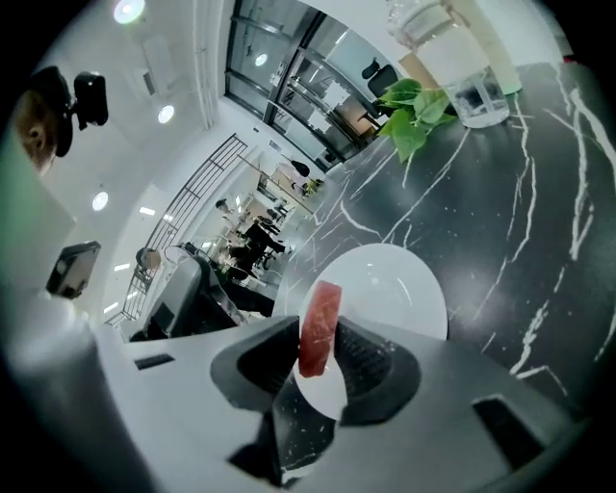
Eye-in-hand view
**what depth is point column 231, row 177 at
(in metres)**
4.018 m.

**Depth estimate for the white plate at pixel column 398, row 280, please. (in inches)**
4.2 in.

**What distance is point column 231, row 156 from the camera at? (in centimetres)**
397.4 cm.

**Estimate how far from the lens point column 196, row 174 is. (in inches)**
142.4 in.

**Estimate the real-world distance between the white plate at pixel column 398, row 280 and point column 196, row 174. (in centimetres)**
558.8 cm.

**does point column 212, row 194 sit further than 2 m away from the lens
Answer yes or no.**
Yes.

